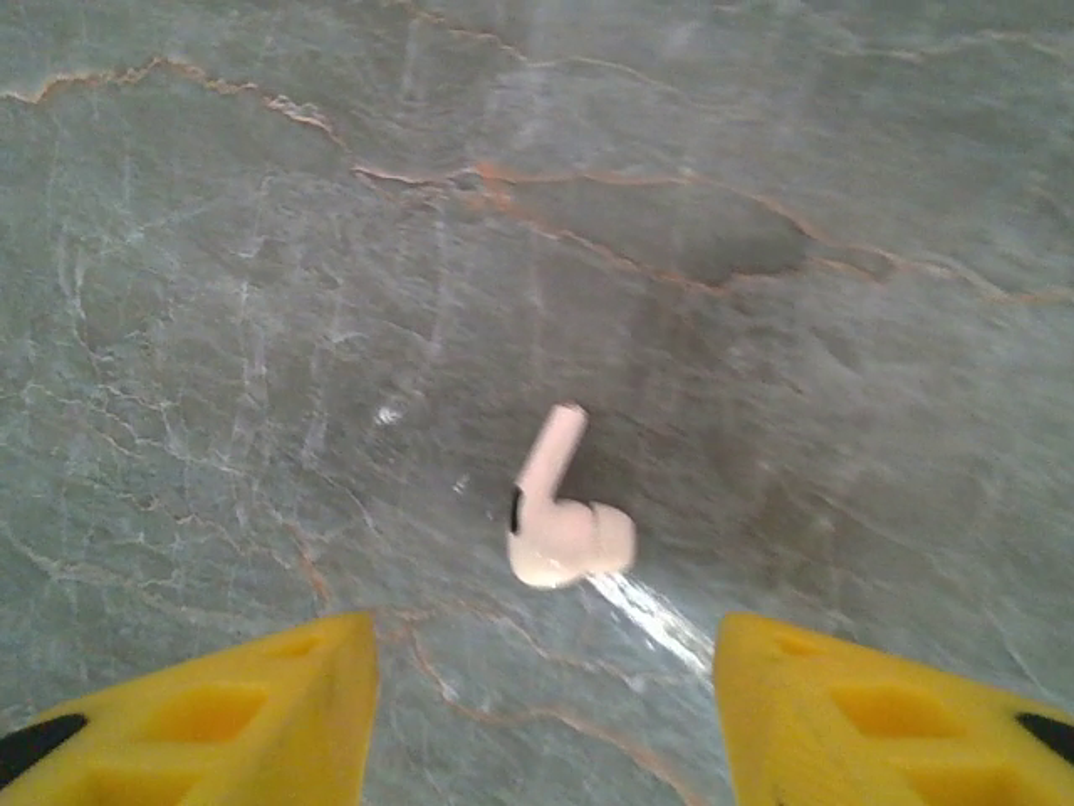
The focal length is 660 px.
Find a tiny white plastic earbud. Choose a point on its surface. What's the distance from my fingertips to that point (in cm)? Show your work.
Where the fingertips would meet: pixel (546, 644), depth ≈ 9.3 cm
Tiny white plastic earbud: pixel (561, 541), depth ≈ 11.6 cm
Forward = object depth - fingertip depth = 11.6 - 9.3 = 2.3 cm
Right of the fingertips ≈ 0.3 cm
Down from the fingertips ≈ -1.0 cm
Distance = sqrt(forward^2 + right^2 + down^2) = sqrt(2.3^2 + 0.3^2 + (-1.0)^2) = 2.5 cm
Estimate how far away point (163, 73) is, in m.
0.13
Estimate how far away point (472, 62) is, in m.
0.12
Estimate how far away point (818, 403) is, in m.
0.11
